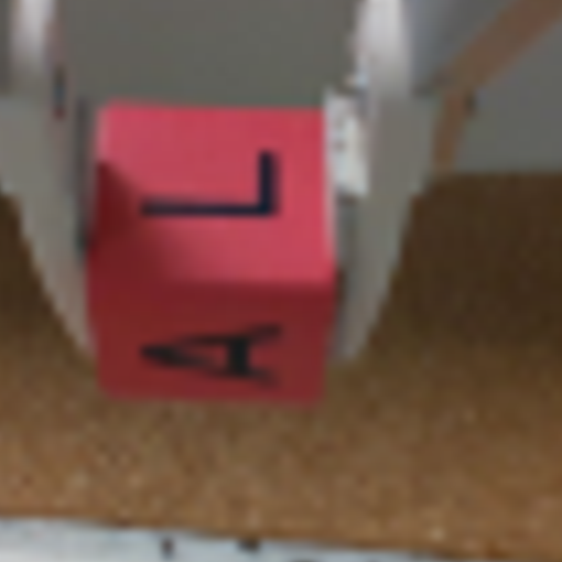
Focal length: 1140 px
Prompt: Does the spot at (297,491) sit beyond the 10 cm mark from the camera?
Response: yes

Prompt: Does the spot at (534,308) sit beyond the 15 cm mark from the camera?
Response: yes

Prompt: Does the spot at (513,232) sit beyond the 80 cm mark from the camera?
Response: no

